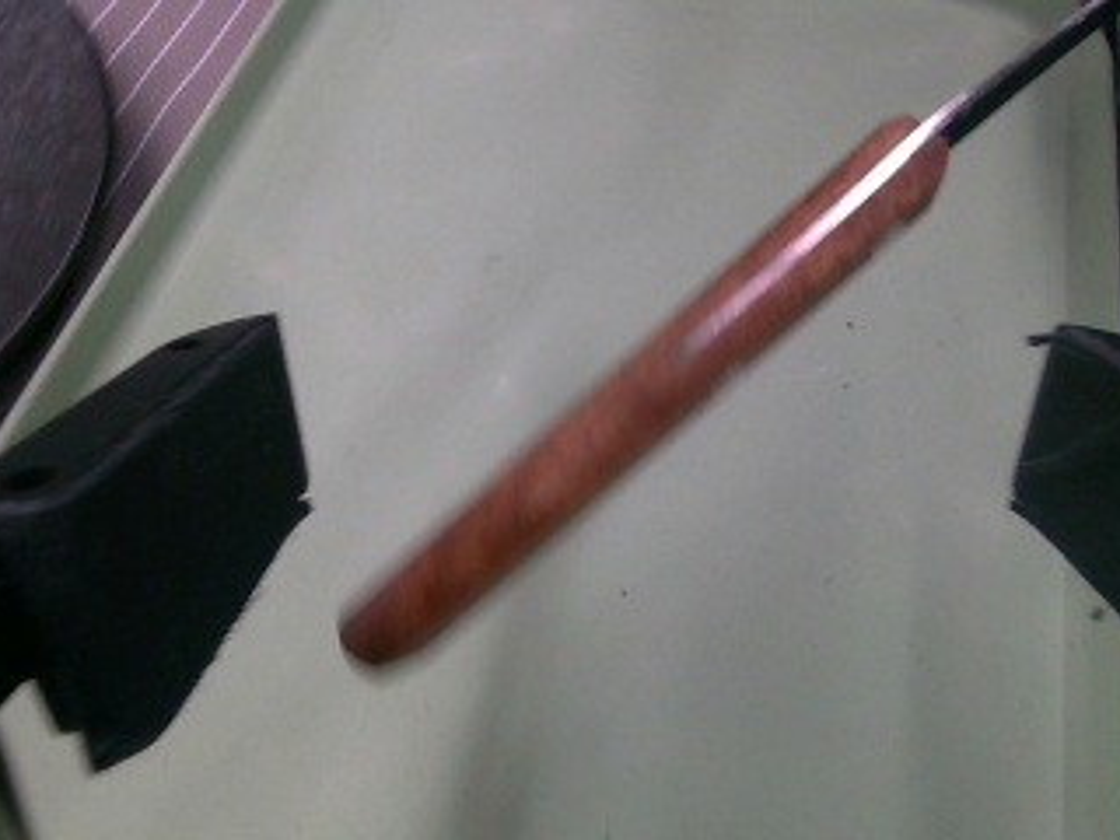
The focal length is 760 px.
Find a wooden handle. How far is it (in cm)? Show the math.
Position in the image: (656, 376)
Edge pixels: (360, 661), (943, 131)
Apparent size = √((943 − 360)² + (661 − 131)²) = 788 px
Real size ≈ 10.2 cm
Distance = focal length × real size / apparent size = 760 × 10.2 / 788 = 9.8 cm
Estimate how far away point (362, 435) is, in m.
0.193
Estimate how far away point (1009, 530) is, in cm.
19.7
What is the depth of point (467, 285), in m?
0.213
